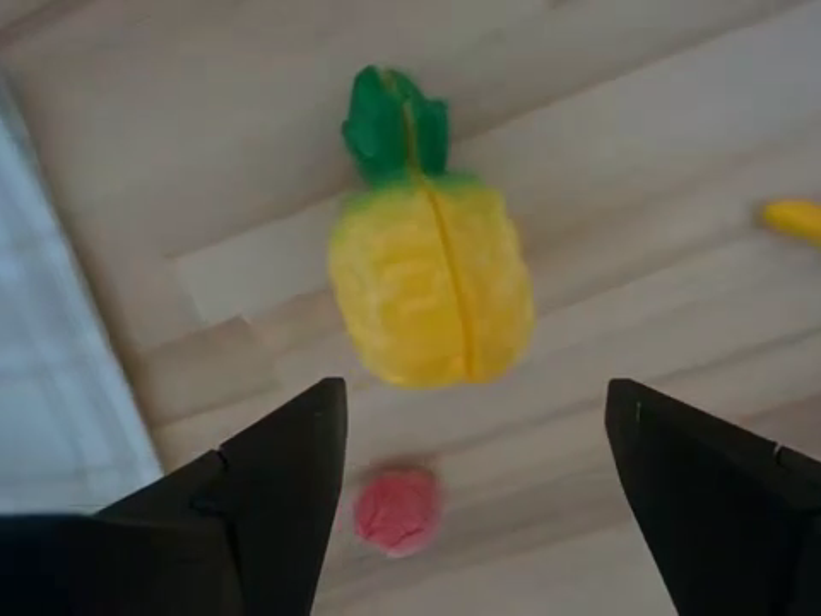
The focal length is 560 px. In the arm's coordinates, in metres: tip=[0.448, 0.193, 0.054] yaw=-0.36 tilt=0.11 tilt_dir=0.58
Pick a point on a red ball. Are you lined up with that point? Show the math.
Red ball: pixel (399, 497)
Where the gripper would land: (465, 370)
Offset right in the image: about -0.016 m
Offset up in the image: about -0.056 m
Image right, in the arm's axes = (cos(yaw), sin(yaw)) = (cos(-0.36), sin(-0.36)) = (0.936, -0.352)
Image up, in the arm's axes = (-sin(yaw), cos(yaw)) = (0.352, 0.936)
Move = offset right * image right + offset up * image up = -0.016 * (0.936, -0.352) + (-0.056) * (0.352, 0.936) = (-0.035, -0.047) m
Goal = tip + move = (0.448, 0.193) + (-0.035, -0.047) = (0.413, 0.146) m
Distance to move = sqrt((-0.035)^2 + (-0.047)^2) = 0.059 m
Lined up (within 0.02 m)? 0.059 >= 0.02, so no
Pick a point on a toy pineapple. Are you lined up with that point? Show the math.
Toy pineapple: pixel (426, 264)
Where the gripper would land: (465, 370)
Offset right in the image: about -0.010 m
Offset up in the image: about 0.025 m
Image right, in the arm's axes = (cos(yaw), sin(yaw)) = (cos(-0.36), sin(-0.36)) = (0.936, -0.352)
Image up, in the arm's axes = (-sin(yaw), cos(yaw)) = (0.352, 0.936)
Move = offset right * image right + offset up * image up = -0.010 * (0.936, -0.352) + 0.025 * (0.352, 0.936) = (-0.001, 0.027) m
Goal = tip + move = (0.448, 0.193) + (-0.001, 0.027) = (0.447, 0.220) m
Distance to move = sqrt((-0.001)^2 + 0.027^2) = 0.027 m
Lined up (within 0.02 m)? 0.027 >= 0.02, so no
